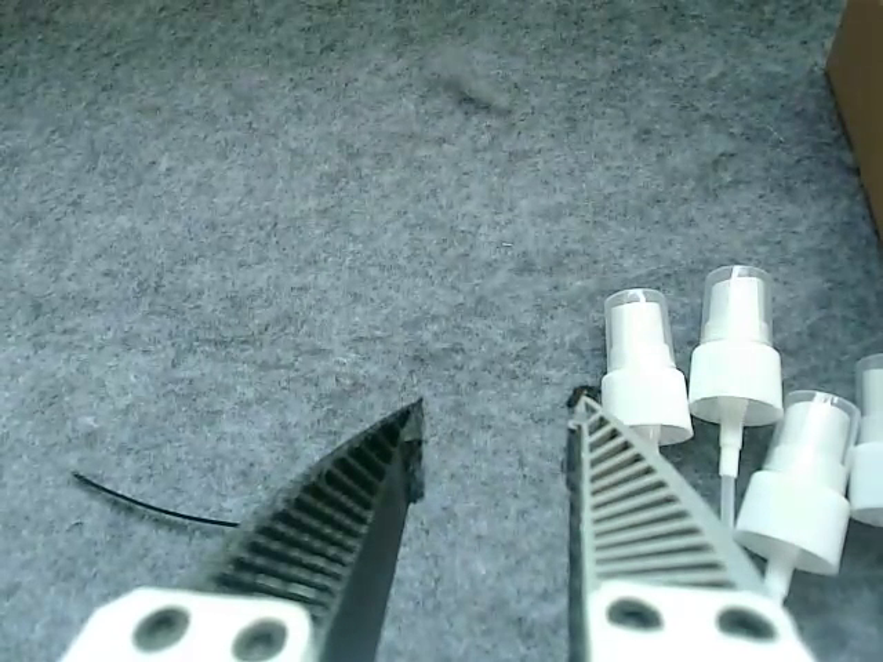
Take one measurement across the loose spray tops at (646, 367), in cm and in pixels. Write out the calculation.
True span ≈ 1.9 cm
Endpoints: (604, 376), (675, 362)
Span in pixels = sqrt((675 - 604)^2 + (376 - 362)^2) = 72 px
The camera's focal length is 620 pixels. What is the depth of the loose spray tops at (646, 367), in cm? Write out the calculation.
Depth = focal length * true span / span in pixels = 620 * 1.9 / 72 = 16.4 cm
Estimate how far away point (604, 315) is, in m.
0.194
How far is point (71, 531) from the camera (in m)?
0.197
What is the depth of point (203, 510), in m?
0.192
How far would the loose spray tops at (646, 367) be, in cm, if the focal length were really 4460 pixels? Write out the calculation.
Depth = focal length * true span / span in pixels = 4460 * 1.9 / 72 = 117.7 cm
